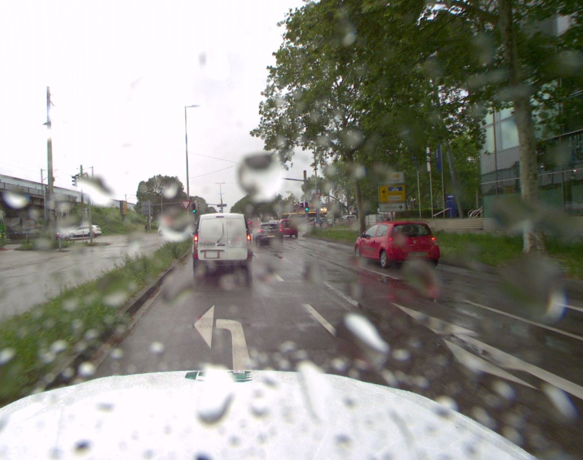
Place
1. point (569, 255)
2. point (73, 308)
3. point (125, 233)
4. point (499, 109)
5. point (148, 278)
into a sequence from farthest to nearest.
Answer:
1. point (125, 233)
2. point (499, 109)
3. point (569, 255)
4. point (148, 278)
5. point (73, 308)

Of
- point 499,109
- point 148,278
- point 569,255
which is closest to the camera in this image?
point 148,278

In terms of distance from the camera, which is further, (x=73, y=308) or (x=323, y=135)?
(x=323, y=135)

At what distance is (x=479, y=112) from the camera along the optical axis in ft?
60.0

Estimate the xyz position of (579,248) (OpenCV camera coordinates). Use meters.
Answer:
(8.59, 0.54, 14.58)

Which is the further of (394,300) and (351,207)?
(351,207)

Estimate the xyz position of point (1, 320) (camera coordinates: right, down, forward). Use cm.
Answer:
(-410, 127, 504)

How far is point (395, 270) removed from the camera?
12665 mm

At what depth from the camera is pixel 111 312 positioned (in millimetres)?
5282

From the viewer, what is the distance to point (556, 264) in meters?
11.5

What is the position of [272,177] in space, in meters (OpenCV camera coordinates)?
(-2.20, -4.90, 38.19)

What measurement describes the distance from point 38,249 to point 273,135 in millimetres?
19823

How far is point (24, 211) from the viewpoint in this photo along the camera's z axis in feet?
182

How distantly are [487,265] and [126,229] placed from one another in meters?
67.6

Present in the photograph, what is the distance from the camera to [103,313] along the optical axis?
17.6ft

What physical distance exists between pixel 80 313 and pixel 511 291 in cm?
828

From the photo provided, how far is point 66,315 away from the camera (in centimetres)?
477

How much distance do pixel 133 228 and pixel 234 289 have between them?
68.8 metres

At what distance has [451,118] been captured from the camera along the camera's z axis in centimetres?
2051

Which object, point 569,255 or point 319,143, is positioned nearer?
point 569,255

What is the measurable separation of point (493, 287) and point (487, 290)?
1.43 ft

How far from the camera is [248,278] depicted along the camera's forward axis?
36.2 ft

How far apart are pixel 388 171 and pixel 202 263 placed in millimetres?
15981
